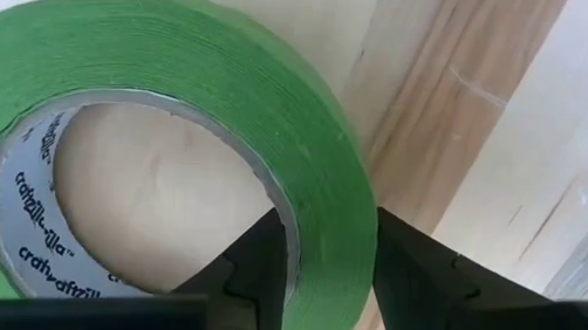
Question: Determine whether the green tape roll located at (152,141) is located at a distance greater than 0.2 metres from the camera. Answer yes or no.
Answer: no

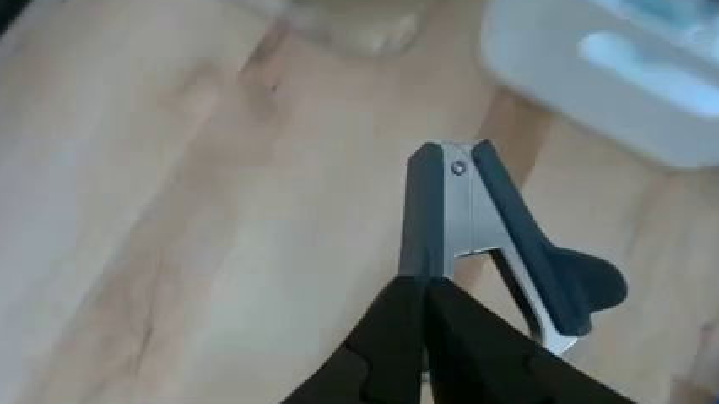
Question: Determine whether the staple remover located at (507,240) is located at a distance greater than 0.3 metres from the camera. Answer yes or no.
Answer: no

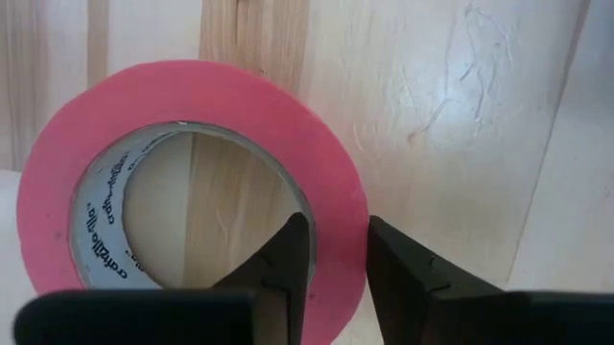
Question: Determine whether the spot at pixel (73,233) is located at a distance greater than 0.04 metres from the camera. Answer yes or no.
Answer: yes

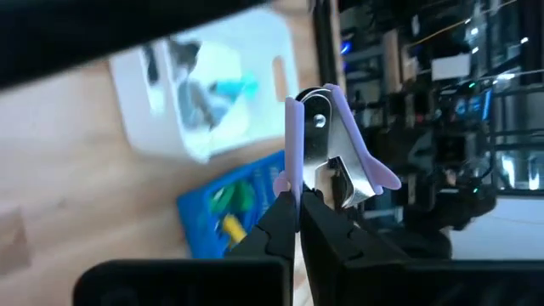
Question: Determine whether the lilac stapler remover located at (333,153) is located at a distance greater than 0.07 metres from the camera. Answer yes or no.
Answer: yes

